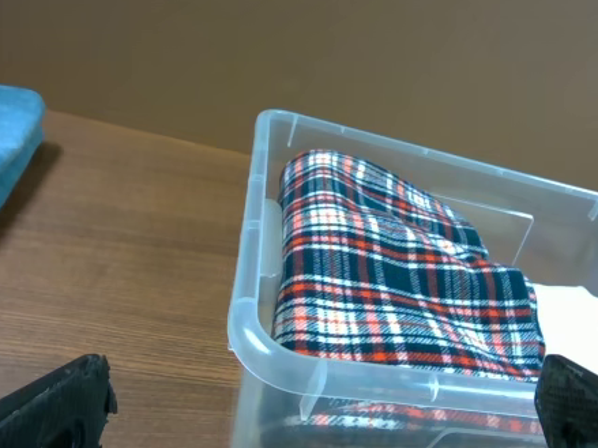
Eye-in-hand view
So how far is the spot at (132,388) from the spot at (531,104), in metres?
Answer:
Estimated: 0.579 metres.
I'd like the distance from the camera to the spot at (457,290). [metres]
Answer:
0.268 metres.
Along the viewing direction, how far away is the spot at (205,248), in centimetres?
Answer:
Maybe 41.5 centimetres.
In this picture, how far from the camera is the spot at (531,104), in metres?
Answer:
It's 0.578 metres away.
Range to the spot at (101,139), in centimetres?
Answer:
It's 54.3 centimetres away.
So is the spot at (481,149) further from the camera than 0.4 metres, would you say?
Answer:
yes
